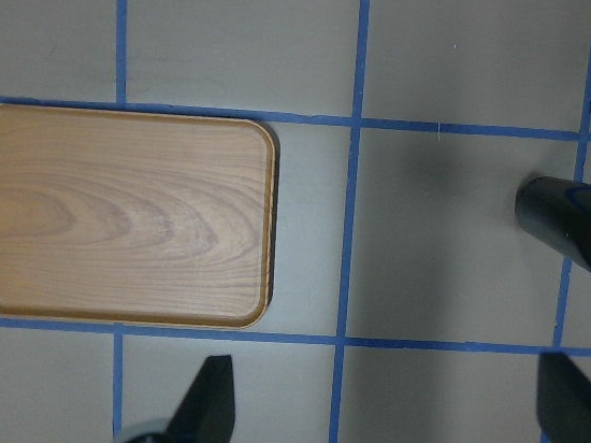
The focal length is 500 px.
Relative to the end effector, the tray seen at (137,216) falls on the left.
The range from the camera to the tray is 20.6 in.
